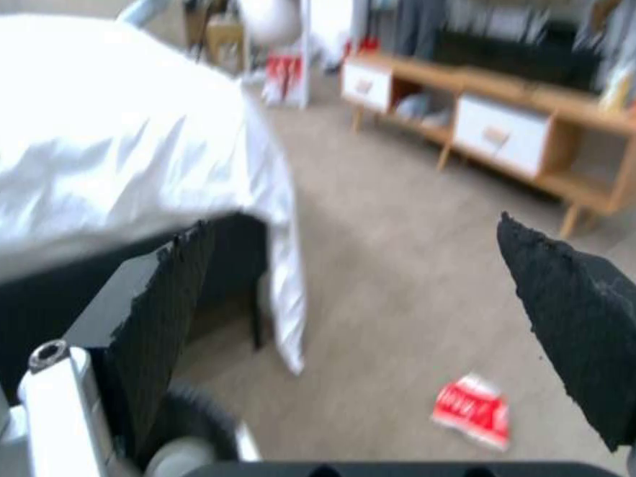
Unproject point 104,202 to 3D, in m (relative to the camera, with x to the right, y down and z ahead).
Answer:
(-0.377, -0.048, 0.632)

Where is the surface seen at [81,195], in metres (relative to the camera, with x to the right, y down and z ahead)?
(-0.410, -0.056, 0.618)

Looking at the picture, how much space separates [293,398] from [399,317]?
0.402 m

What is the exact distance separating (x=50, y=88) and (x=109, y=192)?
164 mm

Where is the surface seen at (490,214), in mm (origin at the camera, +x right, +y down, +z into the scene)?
(806, -85, 1603)

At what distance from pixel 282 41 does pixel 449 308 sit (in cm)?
255.1

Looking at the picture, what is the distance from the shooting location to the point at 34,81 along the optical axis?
633 millimetres

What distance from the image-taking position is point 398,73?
207.3 cm

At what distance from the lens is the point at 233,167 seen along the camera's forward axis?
2.449 ft

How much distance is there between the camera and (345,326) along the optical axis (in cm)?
106.6

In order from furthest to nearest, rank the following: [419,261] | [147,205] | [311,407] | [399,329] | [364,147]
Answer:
[364,147] > [419,261] > [399,329] > [311,407] > [147,205]

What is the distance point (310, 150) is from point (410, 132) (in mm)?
799

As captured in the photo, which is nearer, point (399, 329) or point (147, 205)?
point (147, 205)

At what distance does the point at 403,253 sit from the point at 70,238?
106.9 cm

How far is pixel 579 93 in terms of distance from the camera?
59.86 inches

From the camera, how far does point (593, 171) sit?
1558 millimetres

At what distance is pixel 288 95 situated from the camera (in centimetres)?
280.3

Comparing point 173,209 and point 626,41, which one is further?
point 626,41

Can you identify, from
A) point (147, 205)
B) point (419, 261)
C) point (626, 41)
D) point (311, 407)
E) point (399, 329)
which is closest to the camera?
point (147, 205)

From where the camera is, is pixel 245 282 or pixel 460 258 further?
pixel 460 258

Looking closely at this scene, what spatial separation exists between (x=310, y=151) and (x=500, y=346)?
145.8 centimetres

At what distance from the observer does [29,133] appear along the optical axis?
0.580m

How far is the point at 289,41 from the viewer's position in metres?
3.101
